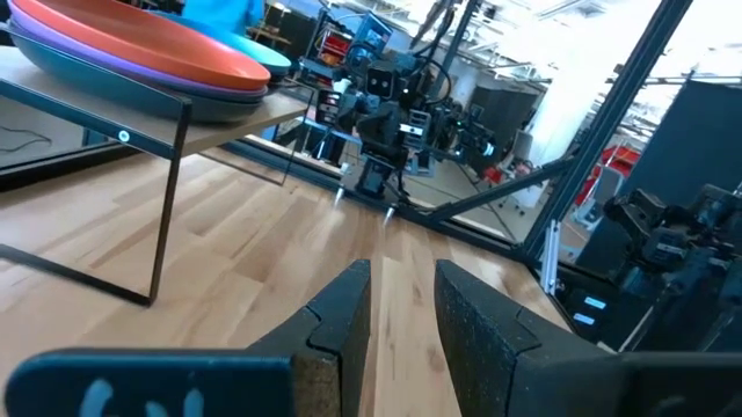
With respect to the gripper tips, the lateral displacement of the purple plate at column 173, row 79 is 174 mm to the left.
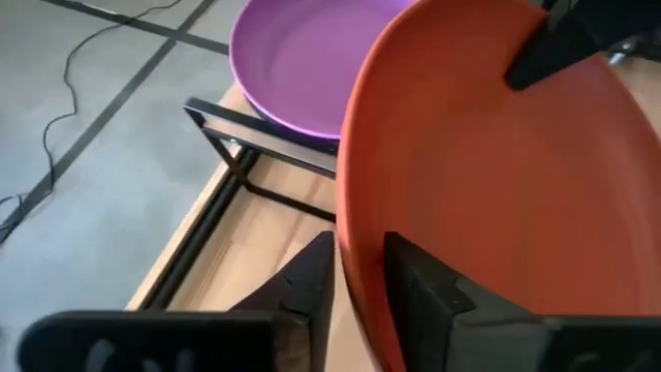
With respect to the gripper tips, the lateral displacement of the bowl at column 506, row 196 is 73 mm to the right.
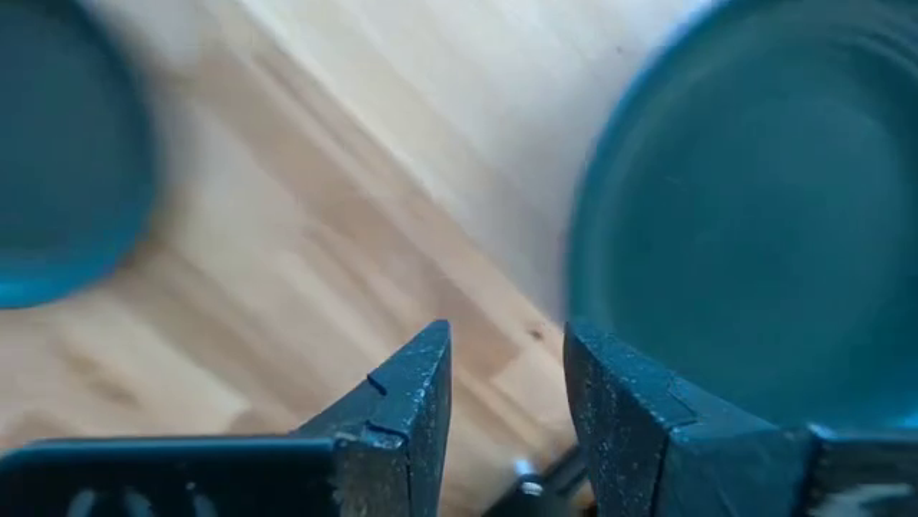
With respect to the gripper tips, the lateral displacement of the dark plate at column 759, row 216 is 108 mm to the right.
